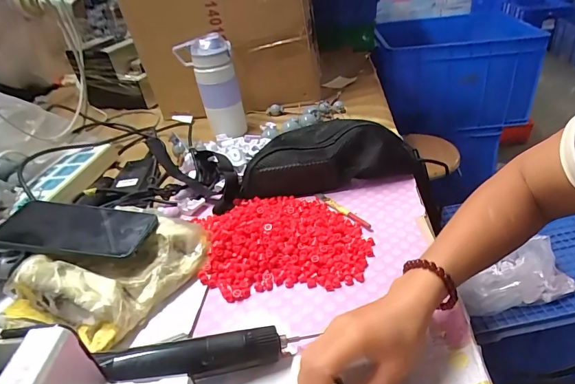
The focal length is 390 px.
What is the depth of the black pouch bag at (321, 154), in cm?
61.8
